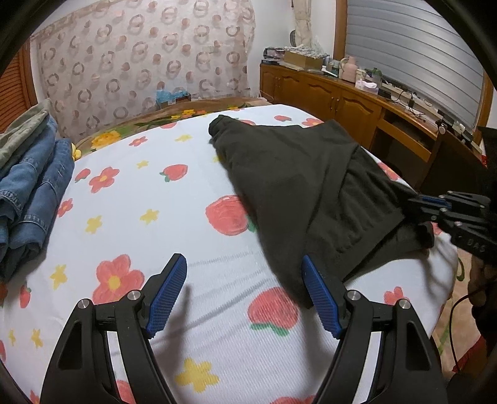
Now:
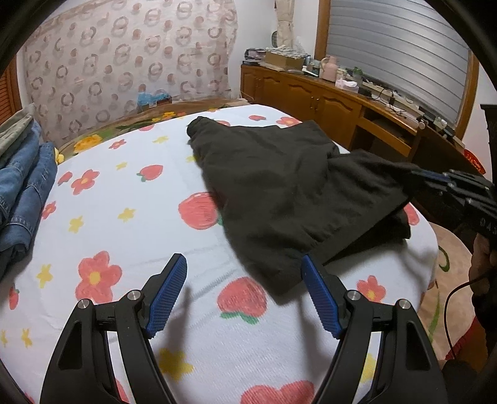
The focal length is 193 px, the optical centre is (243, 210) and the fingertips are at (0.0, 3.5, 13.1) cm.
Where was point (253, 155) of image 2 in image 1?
[279, 156]
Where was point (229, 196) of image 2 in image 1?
[257, 200]
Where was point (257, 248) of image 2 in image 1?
[285, 255]
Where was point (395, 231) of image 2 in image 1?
[419, 240]
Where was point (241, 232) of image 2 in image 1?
[270, 238]
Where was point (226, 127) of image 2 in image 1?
[250, 126]
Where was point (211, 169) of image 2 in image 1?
[238, 170]
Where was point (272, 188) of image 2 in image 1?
[299, 190]
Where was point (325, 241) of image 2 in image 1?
[347, 252]
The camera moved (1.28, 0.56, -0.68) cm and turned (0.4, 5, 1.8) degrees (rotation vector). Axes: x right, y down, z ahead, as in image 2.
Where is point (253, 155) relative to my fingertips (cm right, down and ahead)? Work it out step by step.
In image 1: (279, 156)
Lens distortion: too large to triangulate
Estimated depth ≈ 19.6 cm
Right of the camera = (x - centre x) * depth / focal length = (253 - 243) * 19.6 / 193 = 1.0 cm
Down from the camera = (y - centre y) * depth / focal length = (155 - 210) * 19.6 / 193 = -5.6 cm
Offset = (right, down, depth) - fingertips = (1.0, -5.6, 19.6) - (0.0, 3.5, 13.1) = (1.0, -9.1, 6.5) cm
Would the fingertips close on that exact spot? no
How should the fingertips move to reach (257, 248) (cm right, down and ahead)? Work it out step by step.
In image 1: (285, 255)
Lens distortion: too large to triangulate
Estimated depth ≈ 13.7 cm
Right of the camera = (x - centre x) * depth / focal length = (257 - 243) * 13.7 / 193 = 1.0 cm
Down from the camera = (y - centre y) * depth / focal length = (248 - 210) * 13.7 / 193 = 2.7 cm
Offset = (right, down, depth) - fingertips = (1.0, 2.7, 13.7) - (0.0, 3.5, 13.1) = (1.0, -0.8, 0.6) cm
Would the fingertips close on that exact spot? maybe
